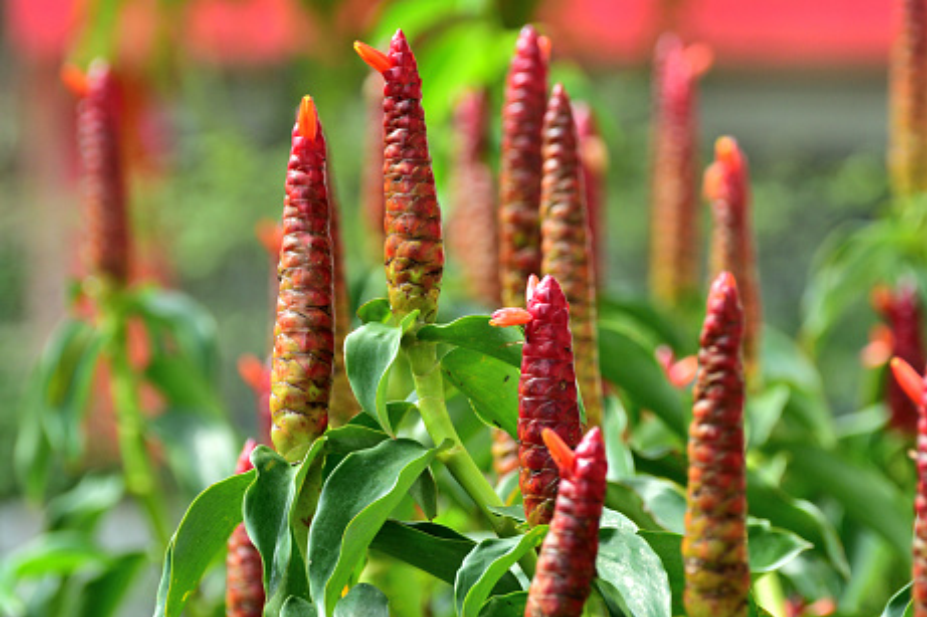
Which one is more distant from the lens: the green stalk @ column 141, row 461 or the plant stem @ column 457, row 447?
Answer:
green stalk
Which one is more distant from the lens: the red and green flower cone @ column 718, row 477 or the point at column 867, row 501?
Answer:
point at column 867, row 501
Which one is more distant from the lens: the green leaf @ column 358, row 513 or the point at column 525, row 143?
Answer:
point at column 525, row 143
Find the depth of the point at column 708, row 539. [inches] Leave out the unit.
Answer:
27.8
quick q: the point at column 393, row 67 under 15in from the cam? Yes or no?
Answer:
No.
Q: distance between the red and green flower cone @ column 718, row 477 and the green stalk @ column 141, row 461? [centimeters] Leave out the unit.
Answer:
74.8
